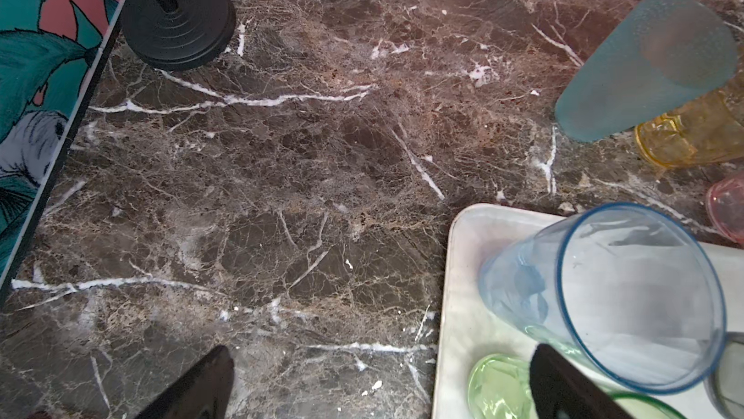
> Is it the black stand @ (178, 13) or the tall green tumbler @ (667, 57) that's farther from the camera?
The black stand
> need distance the black stand @ (178, 13) to the tall green tumbler @ (667, 57)
In cm, please. Round it.
Around 43 centimeters
> Find the true width of the tall green tumbler @ (667, 57). In cm, please. Round it.
Around 7 centimeters
